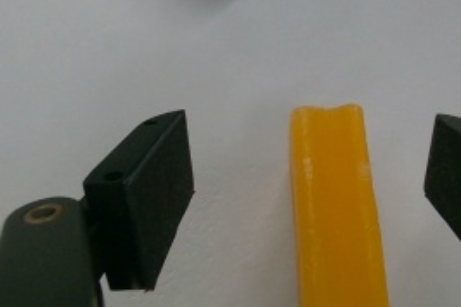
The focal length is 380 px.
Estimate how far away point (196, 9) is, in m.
0.248
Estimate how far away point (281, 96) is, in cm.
22.6
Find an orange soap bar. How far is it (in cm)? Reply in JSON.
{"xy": [344, 297], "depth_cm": 12.8}
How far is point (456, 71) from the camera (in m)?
0.234
